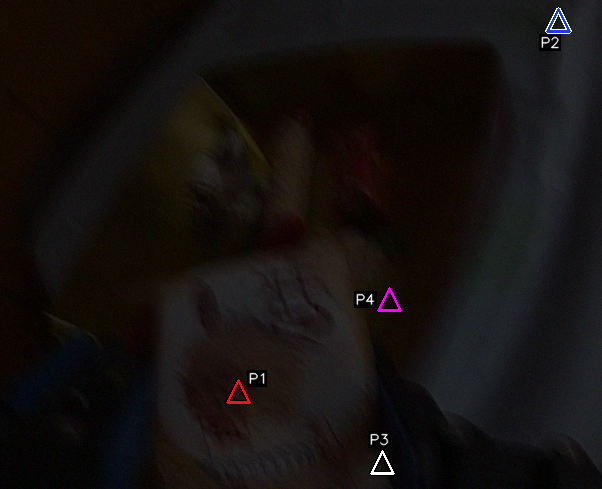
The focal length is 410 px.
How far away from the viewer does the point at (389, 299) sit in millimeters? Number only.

212

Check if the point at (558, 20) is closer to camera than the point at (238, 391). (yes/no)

no

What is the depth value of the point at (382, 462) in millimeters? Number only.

90

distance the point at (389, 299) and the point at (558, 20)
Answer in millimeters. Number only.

261

